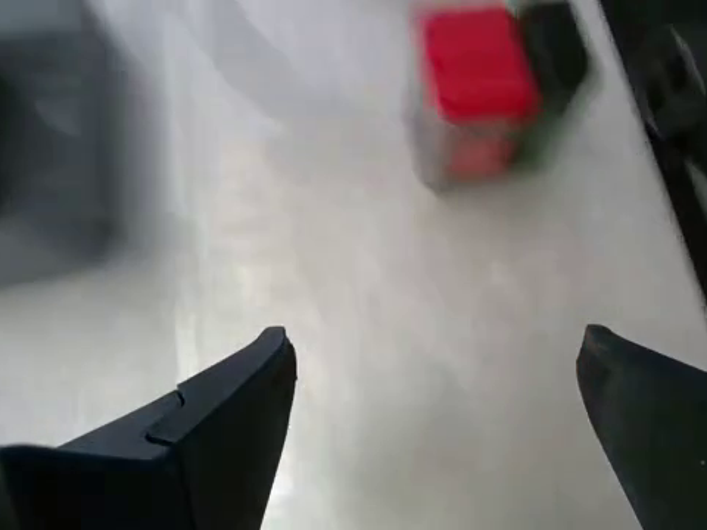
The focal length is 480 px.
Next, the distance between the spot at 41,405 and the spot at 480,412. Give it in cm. Approximately 23.5cm
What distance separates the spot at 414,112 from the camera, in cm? Approximately 29.9cm
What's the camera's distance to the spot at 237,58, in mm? Approximately 333mm
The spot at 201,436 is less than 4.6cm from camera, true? No
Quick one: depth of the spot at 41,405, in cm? Approximately 26.5cm
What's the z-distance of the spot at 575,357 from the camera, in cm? Approximately 26.1cm
